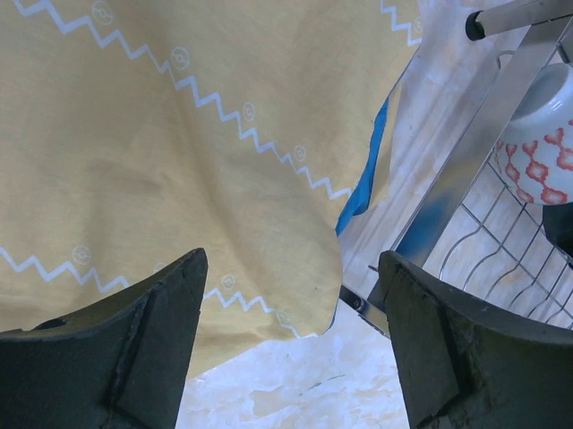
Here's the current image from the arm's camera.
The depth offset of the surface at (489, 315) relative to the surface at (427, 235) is -0.164 m.
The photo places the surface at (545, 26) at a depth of 0.260 m.
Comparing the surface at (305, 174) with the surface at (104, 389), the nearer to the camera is the surface at (104, 389).
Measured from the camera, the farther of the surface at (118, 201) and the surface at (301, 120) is the surface at (301, 120).
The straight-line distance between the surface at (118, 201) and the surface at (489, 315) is 0.194 m.
